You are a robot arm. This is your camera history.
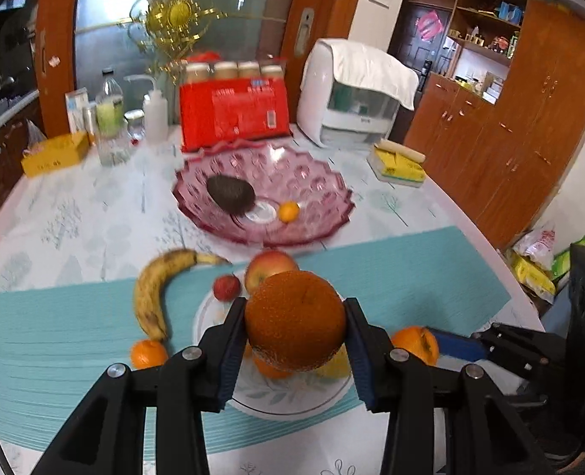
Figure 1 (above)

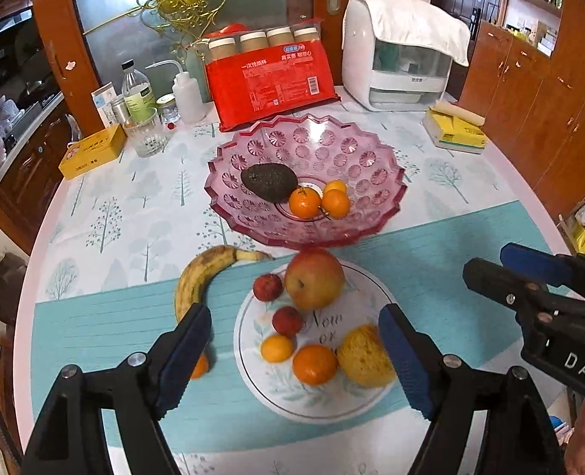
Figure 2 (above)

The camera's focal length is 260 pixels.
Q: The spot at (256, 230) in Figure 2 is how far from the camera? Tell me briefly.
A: Its depth is about 30.6 cm.
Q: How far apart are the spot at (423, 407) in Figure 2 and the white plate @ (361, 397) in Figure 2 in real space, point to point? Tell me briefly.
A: Roughly 22.0 cm.
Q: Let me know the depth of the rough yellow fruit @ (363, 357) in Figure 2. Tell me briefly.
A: Around 21.8 cm.
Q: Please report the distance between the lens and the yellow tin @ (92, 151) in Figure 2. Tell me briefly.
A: Depth: 45.7 cm.
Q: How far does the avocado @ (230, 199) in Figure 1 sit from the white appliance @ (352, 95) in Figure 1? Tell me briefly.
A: The distance is about 42.9 cm.
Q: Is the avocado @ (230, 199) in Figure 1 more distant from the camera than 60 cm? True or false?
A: false
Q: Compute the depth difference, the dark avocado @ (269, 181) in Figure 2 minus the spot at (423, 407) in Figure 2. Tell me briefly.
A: About 28.8 cm.
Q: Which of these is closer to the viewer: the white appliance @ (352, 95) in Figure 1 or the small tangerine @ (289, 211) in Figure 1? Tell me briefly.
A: The small tangerine is nearer.
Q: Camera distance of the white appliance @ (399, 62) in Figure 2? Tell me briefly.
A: Its depth is about 44.4 cm.
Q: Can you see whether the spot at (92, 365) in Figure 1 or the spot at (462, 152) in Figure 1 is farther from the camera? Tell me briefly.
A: It's the spot at (462, 152) in Figure 1.
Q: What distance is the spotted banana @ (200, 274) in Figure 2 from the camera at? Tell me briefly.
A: Its depth is about 30.0 cm.
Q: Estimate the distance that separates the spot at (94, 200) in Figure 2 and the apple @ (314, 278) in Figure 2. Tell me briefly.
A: 47.3 cm or so.
